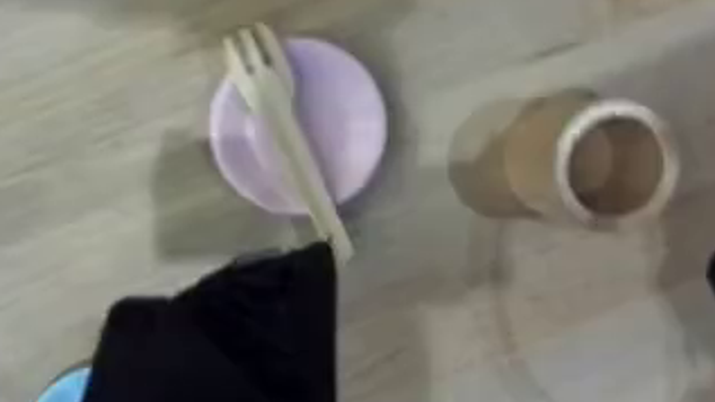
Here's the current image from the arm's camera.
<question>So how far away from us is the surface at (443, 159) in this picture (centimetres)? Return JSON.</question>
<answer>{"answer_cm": 39.5}</answer>
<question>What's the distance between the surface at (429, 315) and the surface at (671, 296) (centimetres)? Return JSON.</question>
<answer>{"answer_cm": 12.8}</answer>
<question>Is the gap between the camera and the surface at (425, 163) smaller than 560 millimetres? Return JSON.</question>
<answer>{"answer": true}</answer>
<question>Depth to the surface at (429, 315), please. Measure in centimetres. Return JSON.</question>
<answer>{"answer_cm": 40.2}</answer>
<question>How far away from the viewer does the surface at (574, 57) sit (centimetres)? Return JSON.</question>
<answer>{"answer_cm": 40.1}</answer>
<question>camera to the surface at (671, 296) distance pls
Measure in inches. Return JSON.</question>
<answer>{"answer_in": 16.8}</answer>
